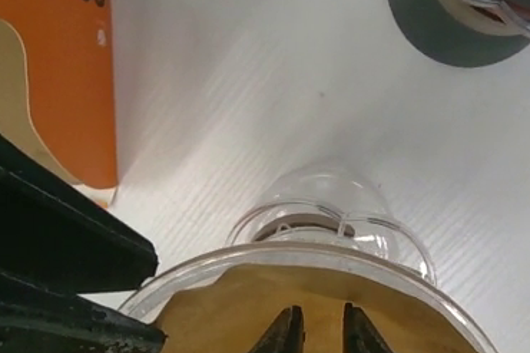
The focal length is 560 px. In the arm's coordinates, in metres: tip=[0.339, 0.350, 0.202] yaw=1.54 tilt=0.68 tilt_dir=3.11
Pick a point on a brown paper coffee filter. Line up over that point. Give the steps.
Brown paper coffee filter: pixel (214, 323)
Where the gripper would land: (327, 214)
Error right in the picture ≈ -0.025 m
Error up in the picture ≈ 0.004 m
Picture right, in the arm's axes = (cos(yaw), sin(yaw)) = (cos(1.54), sin(1.54)) = (0.031, 1.000)
Picture up, in the arm's axes = (-sin(yaw), cos(yaw)) = (-1.000, 0.031)
Move = error right × picture right + error up × picture up = -0.025 × (0.031, 1.000) + 0.004 × (-1.000, 0.031) = (-0.005, -0.025) m
Goal = tip + move = (0.339, 0.350) + (-0.005, -0.025) = (0.334, 0.325) m
Length of the move = √((-0.005)² + (-0.025)²) = 0.025 m
Lined up before moving (within 0.02 m)? 0.025 ≥ 0.02, so no
